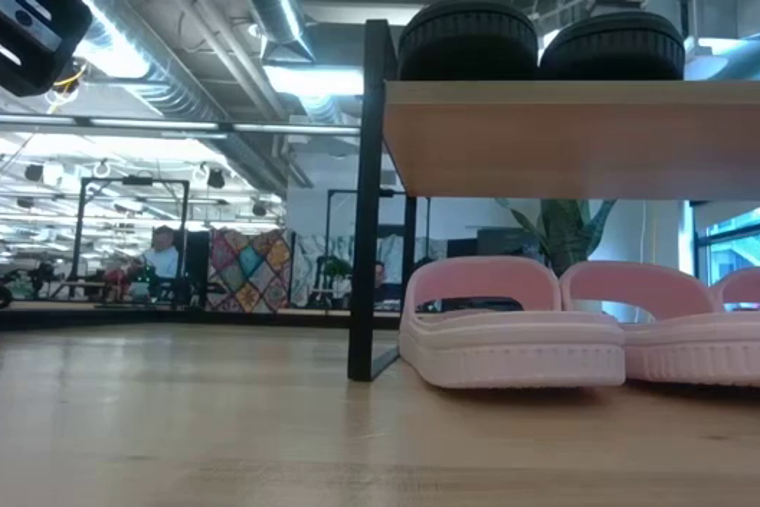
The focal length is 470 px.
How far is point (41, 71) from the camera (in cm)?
20.9
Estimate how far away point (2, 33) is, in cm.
20.9
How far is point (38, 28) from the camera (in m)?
0.212
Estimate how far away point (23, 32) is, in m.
0.211
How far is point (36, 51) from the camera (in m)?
0.217
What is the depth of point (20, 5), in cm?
20.6
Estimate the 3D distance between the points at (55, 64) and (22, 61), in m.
0.018
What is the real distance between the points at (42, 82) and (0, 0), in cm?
3.5
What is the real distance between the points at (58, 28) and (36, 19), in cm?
0.8
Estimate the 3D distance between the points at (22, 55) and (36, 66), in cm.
1.0
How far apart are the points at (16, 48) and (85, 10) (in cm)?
3.5
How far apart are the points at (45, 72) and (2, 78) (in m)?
0.016
